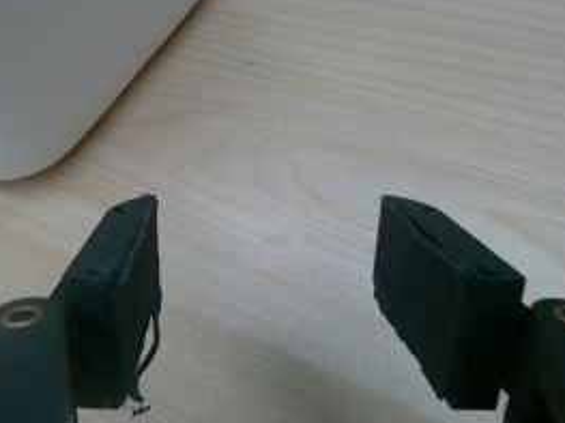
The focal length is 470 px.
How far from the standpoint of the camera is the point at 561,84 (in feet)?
0.63

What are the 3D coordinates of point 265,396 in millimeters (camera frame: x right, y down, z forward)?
(-5, 52, 132)

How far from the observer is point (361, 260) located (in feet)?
0.51

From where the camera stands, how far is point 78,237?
0.524 ft

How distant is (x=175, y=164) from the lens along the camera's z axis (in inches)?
6.95

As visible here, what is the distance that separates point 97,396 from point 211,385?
6.6 cm

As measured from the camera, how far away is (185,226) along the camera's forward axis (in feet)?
0.53

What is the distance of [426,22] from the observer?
8.51 inches

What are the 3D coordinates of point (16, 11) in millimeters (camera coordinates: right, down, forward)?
(-77, -58, 125)

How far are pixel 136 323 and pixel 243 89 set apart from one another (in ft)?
0.46

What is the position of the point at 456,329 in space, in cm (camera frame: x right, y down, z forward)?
(2.6, 1.8, 7.5)

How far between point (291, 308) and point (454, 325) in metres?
0.07

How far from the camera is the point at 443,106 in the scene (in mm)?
189

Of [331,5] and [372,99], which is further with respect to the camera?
[331,5]

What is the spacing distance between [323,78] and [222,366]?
0.12 m

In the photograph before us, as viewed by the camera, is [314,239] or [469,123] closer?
[314,239]

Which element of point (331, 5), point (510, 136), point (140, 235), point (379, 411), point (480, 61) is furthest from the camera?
point (331, 5)

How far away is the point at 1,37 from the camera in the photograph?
125 mm

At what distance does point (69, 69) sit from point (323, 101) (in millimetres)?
98

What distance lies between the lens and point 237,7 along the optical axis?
0.23 metres

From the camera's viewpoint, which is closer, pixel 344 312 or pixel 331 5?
pixel 344 312

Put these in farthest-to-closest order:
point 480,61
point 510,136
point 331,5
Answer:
point 331,5
point 480,61
point 510,136
